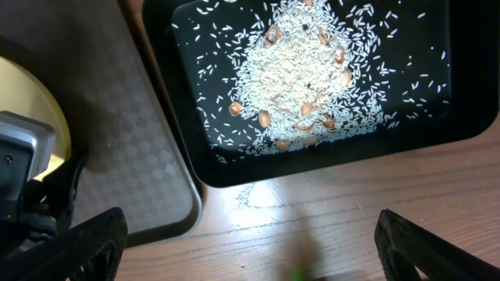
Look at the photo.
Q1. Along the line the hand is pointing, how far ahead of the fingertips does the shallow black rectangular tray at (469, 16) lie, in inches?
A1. 6.4 in

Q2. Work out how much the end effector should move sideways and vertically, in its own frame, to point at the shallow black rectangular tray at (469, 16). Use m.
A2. right: 0.184 m, up: 0.077 m

